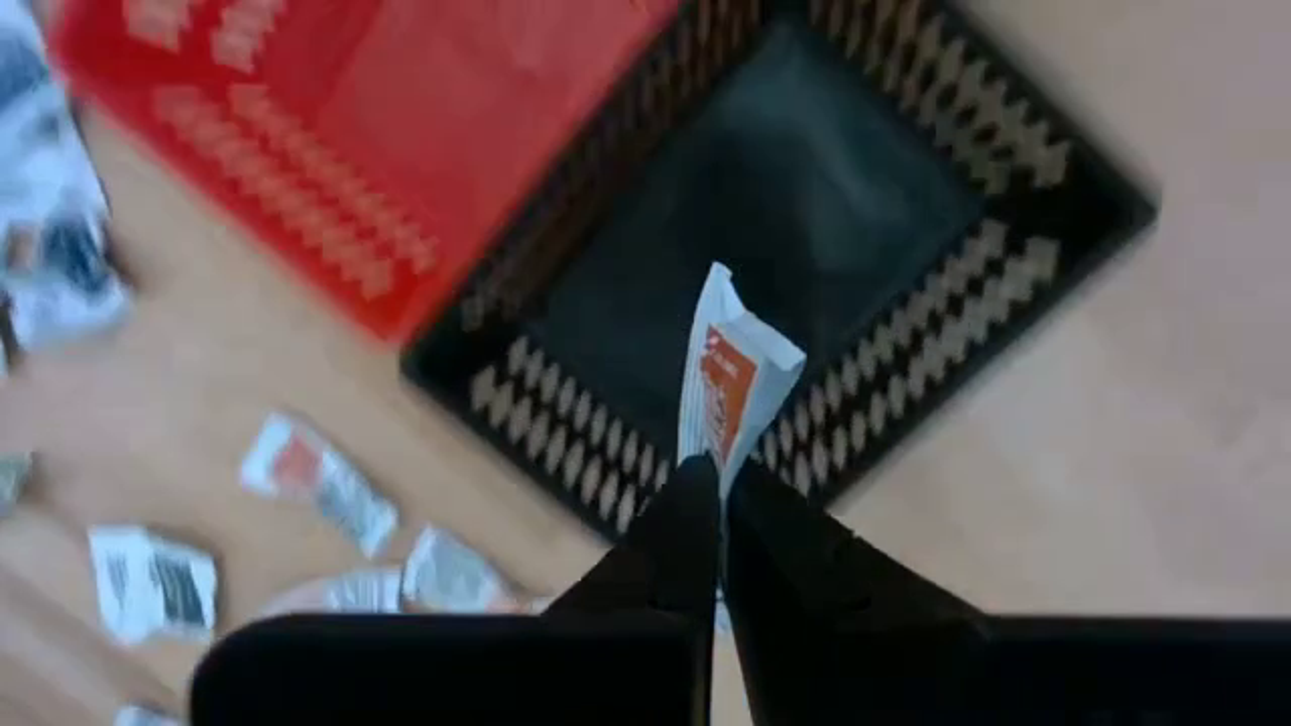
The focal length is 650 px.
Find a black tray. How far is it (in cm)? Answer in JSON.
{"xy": [828, 148], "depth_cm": 19.1}
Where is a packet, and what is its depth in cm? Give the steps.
Position in the image: (293, 466)
Opposite edges: (255, 445), (397, 526)
Span in pixels = √((397 - 255)² + (526 - 445)²) = 163 px
Actual span ≈ 6.3 cm
Distance from the camera = focal length × actual span / span in pixels = 650 × 6.3 / 163 = 25.1 cm
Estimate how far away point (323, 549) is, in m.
0.26
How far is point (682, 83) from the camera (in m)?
0.17
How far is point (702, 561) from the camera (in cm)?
6.8
